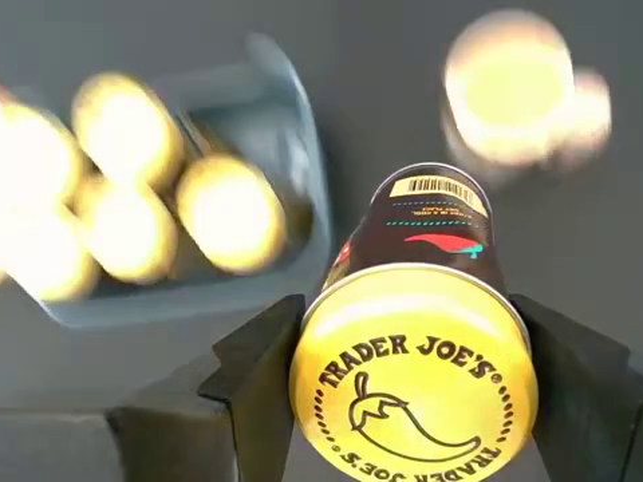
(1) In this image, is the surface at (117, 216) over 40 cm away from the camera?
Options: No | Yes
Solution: No
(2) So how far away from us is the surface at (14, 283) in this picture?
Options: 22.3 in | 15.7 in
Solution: 15.7 in
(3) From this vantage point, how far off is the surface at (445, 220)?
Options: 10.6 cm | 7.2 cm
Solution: 10.6 cm
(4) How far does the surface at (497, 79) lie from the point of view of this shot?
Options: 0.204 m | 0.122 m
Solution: 0.204 m
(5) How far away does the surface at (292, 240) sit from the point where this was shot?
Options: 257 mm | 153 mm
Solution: 257 mm
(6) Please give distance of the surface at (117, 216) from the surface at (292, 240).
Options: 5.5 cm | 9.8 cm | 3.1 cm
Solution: 9.8 cm
